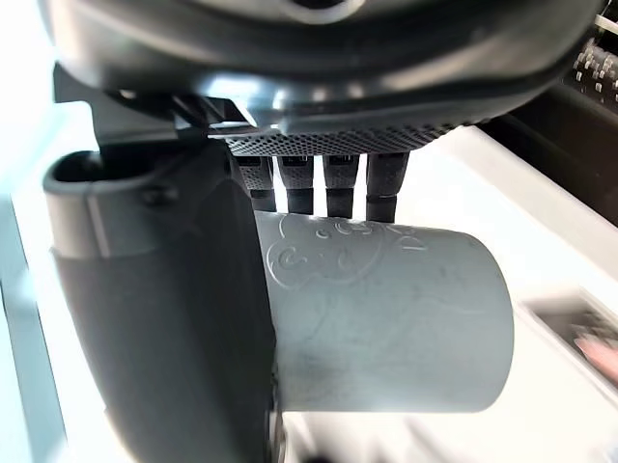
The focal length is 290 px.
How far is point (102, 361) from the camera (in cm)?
5.0
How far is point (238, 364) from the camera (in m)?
0.061
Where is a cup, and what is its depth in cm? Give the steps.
Location: (386, 319)
Endpoints: (383, 411), (385, 223)
Size in the image = sqrt((385 - 383)^2 + (411 - 223)^2) = 188 px
Actual size ≈ 6.3 cm
Depth = focal length * actual size / size in the image = 290 * 6.3 / 188 = 9.7 cm
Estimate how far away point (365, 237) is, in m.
0.103
